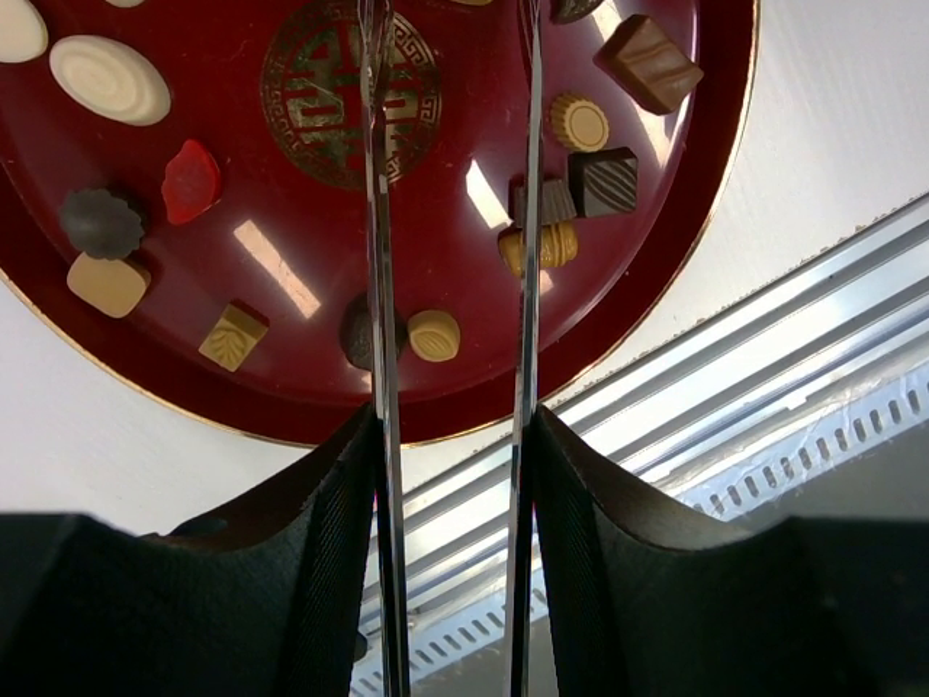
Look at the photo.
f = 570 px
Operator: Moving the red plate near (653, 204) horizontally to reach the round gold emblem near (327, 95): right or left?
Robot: left
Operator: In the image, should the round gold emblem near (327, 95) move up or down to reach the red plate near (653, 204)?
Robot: down
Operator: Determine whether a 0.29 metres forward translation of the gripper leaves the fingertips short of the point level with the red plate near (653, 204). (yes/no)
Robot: no
